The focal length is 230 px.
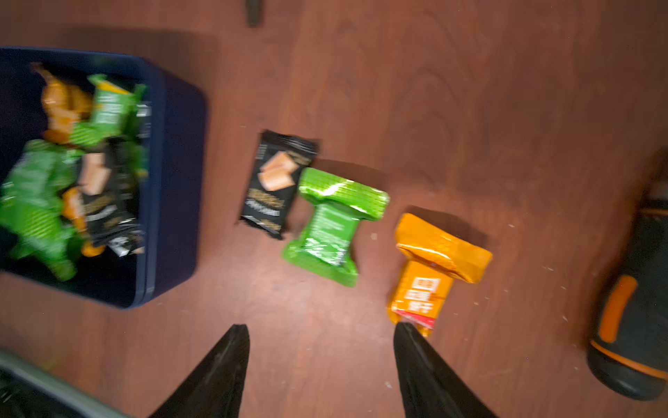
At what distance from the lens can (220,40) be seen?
0.207 m

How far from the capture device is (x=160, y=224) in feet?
0.644

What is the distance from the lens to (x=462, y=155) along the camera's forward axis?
180mm

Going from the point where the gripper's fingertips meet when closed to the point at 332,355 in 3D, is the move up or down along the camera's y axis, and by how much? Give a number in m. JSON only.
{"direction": "down", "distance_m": 0.076}

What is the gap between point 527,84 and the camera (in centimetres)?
16.9

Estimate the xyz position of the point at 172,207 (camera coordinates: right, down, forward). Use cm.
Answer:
(-13.3, 0.0, 20.5)

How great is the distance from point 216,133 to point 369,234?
0.162 meters

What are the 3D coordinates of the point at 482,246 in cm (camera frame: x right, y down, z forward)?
(12.2, 2.9, 18.2)

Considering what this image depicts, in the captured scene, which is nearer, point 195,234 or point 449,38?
point 449,38

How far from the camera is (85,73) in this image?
8.87 inches

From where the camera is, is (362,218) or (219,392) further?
(362,218)

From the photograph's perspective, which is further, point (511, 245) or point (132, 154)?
point (132, 154)

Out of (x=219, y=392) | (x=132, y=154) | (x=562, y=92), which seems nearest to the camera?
(x=219, y=392)

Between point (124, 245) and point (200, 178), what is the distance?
85 mm

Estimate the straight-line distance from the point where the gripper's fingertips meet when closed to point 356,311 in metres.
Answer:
0.119

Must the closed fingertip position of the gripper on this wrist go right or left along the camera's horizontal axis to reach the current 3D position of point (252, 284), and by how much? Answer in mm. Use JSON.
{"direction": "left", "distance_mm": 71}

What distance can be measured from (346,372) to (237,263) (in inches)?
5.41

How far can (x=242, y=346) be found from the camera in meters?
0.085

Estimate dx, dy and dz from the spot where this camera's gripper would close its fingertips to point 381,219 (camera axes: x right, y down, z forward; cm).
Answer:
(4.6, -4.1, 10.0)

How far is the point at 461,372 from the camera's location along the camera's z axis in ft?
0.636

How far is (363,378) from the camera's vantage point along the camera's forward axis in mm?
212

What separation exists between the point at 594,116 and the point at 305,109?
20.8 centimetres

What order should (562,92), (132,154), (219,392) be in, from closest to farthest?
(219,392), (562,92), (132,154)

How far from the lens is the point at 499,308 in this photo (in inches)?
7.26

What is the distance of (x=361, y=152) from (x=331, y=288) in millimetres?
113

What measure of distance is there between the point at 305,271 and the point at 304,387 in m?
0.107

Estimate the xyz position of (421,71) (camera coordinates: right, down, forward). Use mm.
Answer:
(74, -97, 181)
